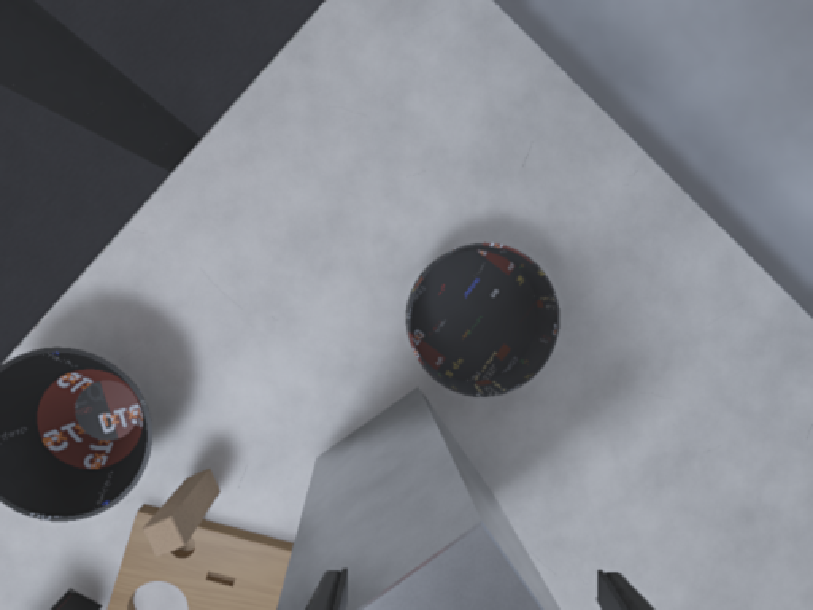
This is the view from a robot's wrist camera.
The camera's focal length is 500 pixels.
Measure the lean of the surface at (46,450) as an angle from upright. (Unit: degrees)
28
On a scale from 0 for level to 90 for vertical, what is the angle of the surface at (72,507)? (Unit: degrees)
64
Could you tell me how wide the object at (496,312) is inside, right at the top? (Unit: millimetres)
102
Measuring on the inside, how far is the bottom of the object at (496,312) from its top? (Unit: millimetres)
34
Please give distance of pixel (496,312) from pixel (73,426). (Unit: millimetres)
314
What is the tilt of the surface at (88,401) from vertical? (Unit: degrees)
89
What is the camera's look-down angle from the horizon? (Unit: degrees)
84
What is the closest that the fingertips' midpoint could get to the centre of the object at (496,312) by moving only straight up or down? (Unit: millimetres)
79
